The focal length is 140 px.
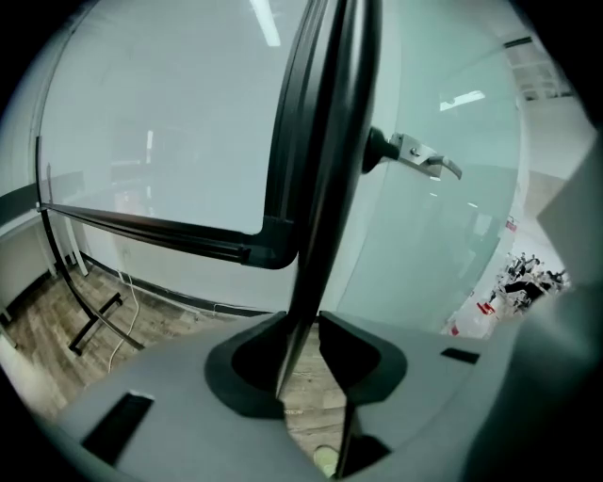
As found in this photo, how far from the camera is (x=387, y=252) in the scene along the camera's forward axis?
38.7cm

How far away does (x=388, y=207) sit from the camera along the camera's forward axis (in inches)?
13.32

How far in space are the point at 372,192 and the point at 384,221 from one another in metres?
0.089

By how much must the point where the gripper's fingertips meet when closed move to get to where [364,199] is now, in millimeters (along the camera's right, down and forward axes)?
(145, -158, 222)

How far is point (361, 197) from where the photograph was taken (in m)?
0.330

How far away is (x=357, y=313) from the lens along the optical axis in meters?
0.487

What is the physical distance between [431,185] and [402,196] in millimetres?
108

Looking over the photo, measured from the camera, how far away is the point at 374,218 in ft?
1.151

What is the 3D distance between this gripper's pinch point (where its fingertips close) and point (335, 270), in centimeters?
32.1

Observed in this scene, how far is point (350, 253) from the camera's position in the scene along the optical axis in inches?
15.42

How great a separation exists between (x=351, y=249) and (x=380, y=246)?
85 mm

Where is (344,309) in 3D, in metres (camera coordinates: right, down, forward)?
(0.151, 0.250, 0.478)

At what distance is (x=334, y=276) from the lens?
424mm

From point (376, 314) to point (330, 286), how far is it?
0.830ft

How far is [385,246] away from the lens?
14.93 inches

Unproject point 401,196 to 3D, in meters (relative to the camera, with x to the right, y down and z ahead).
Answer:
(0.264, -0.120, 0.326)

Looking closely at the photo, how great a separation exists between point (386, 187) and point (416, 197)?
10.4cm

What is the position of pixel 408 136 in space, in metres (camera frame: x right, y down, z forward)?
(0.262, -0.259, 0.257)

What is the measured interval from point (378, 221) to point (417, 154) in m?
0.209

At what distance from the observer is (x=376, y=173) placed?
30.6 centimetres
